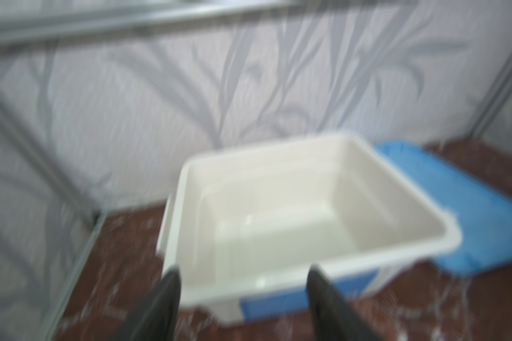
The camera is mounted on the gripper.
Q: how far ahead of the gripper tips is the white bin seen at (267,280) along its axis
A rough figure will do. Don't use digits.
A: Six centimetres
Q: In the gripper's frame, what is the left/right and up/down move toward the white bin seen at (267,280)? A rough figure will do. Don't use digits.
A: Right two centimetres, down nine centimetres
